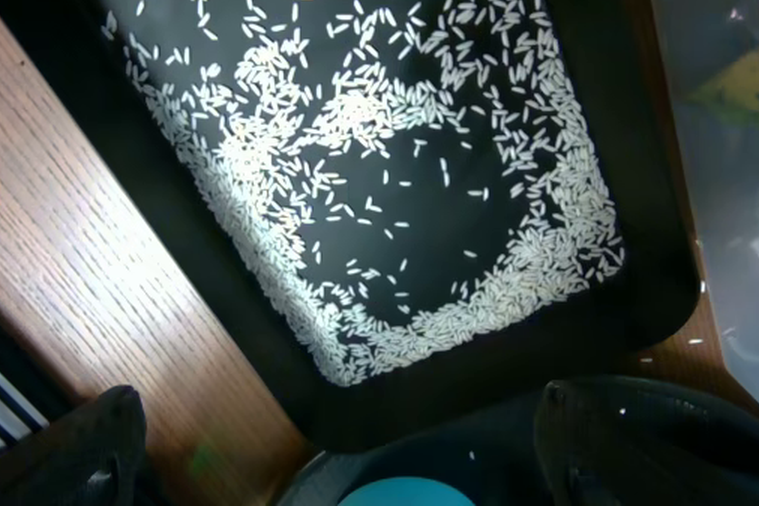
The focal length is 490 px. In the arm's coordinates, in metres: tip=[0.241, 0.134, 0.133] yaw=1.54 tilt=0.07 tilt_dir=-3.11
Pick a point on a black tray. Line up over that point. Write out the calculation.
Black tray: pixel (618, 317)
Spot straight below the gripper: (343, 197)
Offset right in the picture ≈ 0.130 m
Offset up in the picture ≈ -0.052 m
Picture right, in the arm's axes = (cos(yaw), sin(yaw)) = (cos(1.54), sin(1.54)) = (0.031, 1.000)
Picture up, in the arm's axes = (-sin(yaw), cos(yaw)) = (-1.000, 0.031)
Move = offset right × picture right + offset up × picture up = 0.130 × (0.031, 1.000) + (-0.052) × (-1.000, 0.031) = (0.056, 0.128) m
Target = tip + move = (0.241, 0.134) + (0.056, 0.128) = (0.297, 0.262) m
Length of the move = √(0.056² + 0.128²) = 0.140 m
Lined up before moving (within 0.02 m)? 0.140 ≥ 0.02, so no
